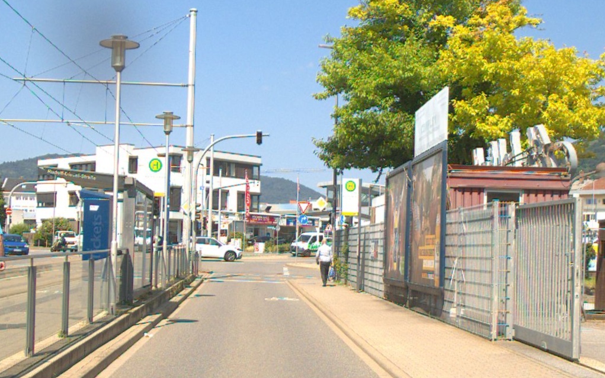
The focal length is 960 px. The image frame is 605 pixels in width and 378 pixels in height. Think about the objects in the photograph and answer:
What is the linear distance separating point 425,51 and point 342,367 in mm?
23549

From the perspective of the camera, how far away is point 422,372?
11.3 meters

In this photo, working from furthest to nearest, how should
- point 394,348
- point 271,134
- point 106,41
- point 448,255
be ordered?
point 271,134, point 448,255, point 106,41, point 394,348

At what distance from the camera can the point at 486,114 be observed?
33.1 m

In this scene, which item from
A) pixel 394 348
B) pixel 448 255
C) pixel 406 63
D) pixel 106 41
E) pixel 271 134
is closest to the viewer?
pixel 394 348

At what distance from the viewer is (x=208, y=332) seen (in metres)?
16.7

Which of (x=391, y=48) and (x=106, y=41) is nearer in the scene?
(x=106, y=41)

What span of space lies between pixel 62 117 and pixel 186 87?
199 inches

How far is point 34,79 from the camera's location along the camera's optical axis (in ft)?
125

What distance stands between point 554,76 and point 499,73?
194cm

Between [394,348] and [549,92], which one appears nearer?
[394,348]

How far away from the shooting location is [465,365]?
11.9 meters

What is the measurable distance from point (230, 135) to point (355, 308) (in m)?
23.9

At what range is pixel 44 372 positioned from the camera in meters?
9.27

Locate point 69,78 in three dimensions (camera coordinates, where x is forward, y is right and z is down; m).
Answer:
(38.31, -9.33, -4.21)

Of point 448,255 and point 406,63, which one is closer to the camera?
point 448,255

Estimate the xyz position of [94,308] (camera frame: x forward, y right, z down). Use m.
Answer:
(14.03, -3.08, 1.68)

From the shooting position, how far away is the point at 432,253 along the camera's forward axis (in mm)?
19663

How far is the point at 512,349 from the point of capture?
1328 centimetres

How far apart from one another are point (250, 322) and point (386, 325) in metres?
2.88

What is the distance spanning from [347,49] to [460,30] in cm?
441

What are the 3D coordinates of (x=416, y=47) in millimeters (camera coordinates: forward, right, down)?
(33857, 3981, -4687)

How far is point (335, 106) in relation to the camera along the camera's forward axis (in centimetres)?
3505
